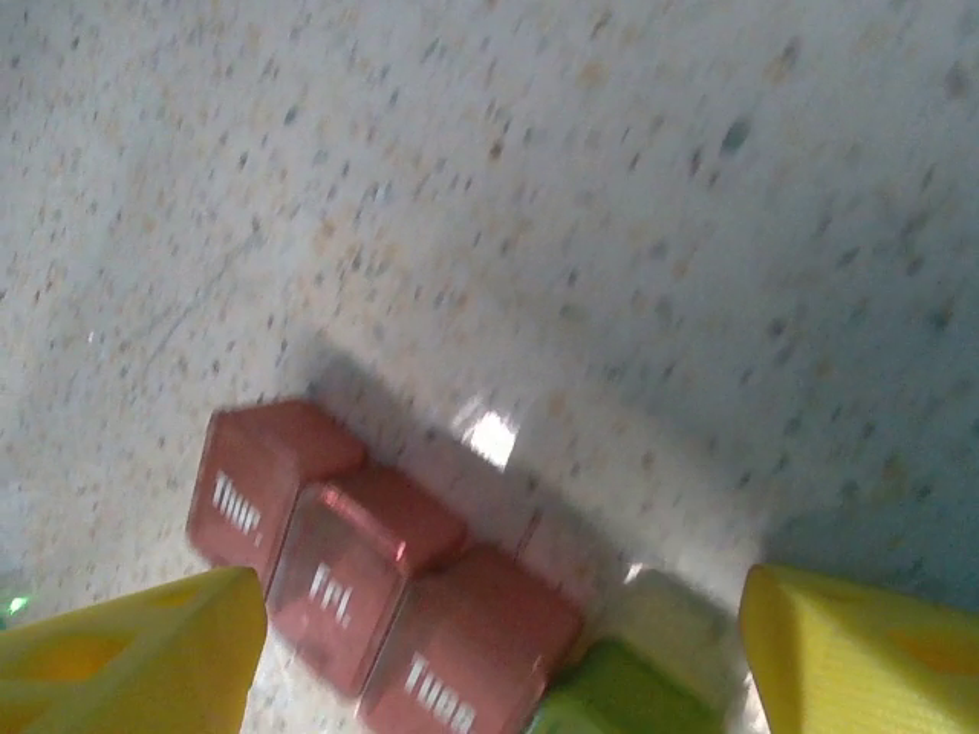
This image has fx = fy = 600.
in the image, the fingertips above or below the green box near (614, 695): above
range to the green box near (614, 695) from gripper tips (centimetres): 2.8
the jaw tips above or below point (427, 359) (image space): below
